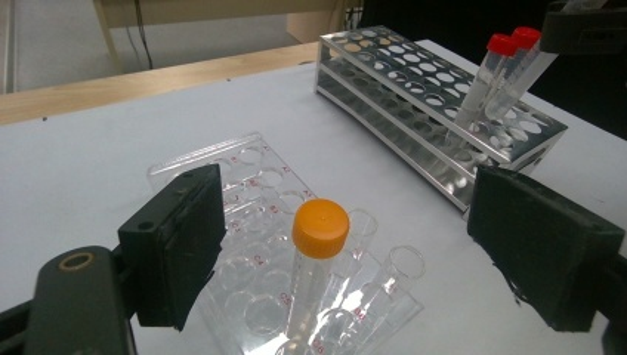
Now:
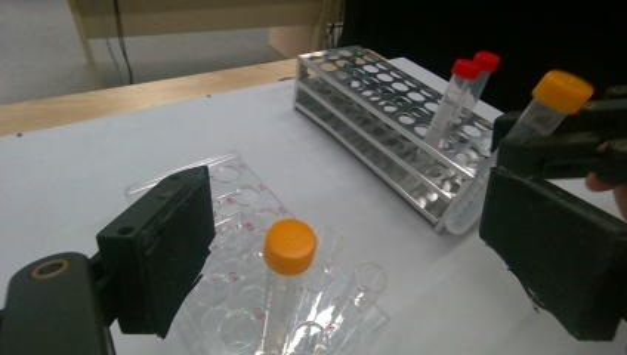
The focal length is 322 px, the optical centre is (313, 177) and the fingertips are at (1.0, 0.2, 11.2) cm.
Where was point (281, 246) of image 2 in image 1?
[312, 227]
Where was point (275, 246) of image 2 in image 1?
[305, 227]
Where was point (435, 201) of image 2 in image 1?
[464, 187]
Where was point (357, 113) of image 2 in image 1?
[381, 95]
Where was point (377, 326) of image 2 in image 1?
[411, 314]
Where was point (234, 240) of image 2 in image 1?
[257, 224]
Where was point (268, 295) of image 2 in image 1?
[295, 279]
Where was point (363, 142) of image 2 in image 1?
[387, 126]
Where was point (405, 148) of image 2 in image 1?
[433, 132]
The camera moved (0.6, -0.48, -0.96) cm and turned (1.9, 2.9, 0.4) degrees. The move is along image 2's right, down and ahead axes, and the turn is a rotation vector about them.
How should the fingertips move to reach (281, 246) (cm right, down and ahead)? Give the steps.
Same point in image 1: (312, 227)
Lens distortion: small
With the camera's turn undone = (312, 227) rotated by (-1.9, -2.9, -0.4) degrees = (296, 238)
Shift in x = 296 - 281 = 15 px
Pixels from centre = 296 - 313 = -17 px
Depth = (focal length * move right - pixels from centre * move ahead) / shift = (322 * 0.6 - (-17) * (-0.96)) / 15 = (193.2 - 16.32) / 15 = 176.88 / 15 = 11.8 cm
Right of the camera = (x - centre x) * depth / focal length = (281 - 313) * 11.8 / 322 = -1.2 cm
Down from the camera = (y - centre y) * depth / focal length = (246 - 177) * 11.8 / 322 = 2.5 cm
From the fingertips = (right, down, depth) - fingertips = (-1.2, 2.5, 11.8) - (1.0, 0.2, 11.2) = (-2.2, 2.3, 0.6) cm
Between the fingers? no
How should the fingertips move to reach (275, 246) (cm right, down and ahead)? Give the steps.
Same point in image 1: (305, 227)
Lens distortion: small
With the camera's turn undone = (305, 227) rotated by (-1.9, -2.9, -0.4) degrees = (289, 238)
Shift in x = 289 - 275 = 14 px
Pixels from centre = 289 - 313 = -24 px
Depth = (focal length * move right - pixels from centre * move ahead) / shift = (322 * 0.6 - (-24) * (-0.96)) / 14 = (193.2 - 23.04) / 14 = 170.16 / 14 = 12.2 cm
Right of the camera = (x - centre x) * depth / focal length = (275 - 313) * 12.2 / 322 = -1.4 cm
Down from the camera = (y - centre y) * depth / focal length = (246 - 177) * 12.2 / 322 = 2.6 cm
From the fingertips = (right, down, depth) - fingertips = (-1.4, 2.6, 12.2) - (1.0, 0.2, 11.2) = (-2.4, 2.4, 1.0) cm
Between the fingers? no
